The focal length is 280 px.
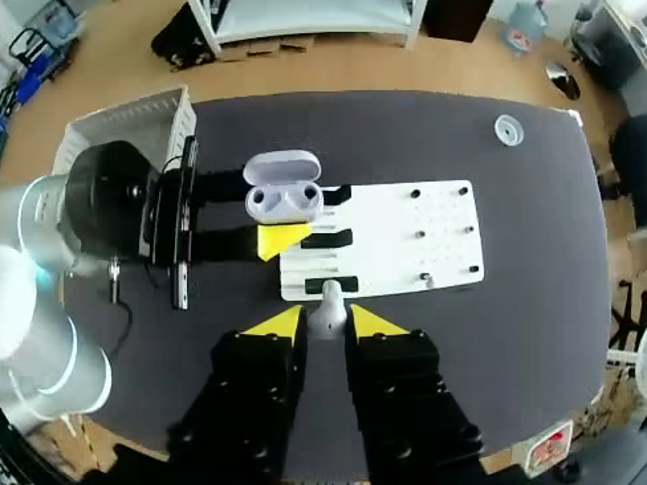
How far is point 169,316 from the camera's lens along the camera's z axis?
0.39 metres

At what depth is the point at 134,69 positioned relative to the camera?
53.58 inches

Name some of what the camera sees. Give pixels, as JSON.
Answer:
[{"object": "small pale earbud", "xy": [329, 302]}]

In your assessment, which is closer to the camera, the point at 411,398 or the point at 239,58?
the point at 411,398

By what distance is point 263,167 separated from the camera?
16.5 centimetres

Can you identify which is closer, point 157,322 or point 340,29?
point 157,322

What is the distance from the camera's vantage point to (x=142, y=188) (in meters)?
0.16

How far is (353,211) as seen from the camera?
39.1cm

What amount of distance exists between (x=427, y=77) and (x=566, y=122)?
1050 millimetres

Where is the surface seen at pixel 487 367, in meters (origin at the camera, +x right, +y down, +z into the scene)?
(0.250, 0.205, 0.354)

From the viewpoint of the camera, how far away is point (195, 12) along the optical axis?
927mm

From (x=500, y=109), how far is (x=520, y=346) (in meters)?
0.43

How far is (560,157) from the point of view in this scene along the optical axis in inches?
15.45

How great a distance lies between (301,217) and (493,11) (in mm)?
2311

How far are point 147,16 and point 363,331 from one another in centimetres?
280.9

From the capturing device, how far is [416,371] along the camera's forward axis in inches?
3.00

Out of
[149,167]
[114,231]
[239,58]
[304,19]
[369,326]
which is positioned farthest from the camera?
[239,58]

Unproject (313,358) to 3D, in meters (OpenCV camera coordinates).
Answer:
(-0.015, 0.163, 0.370)
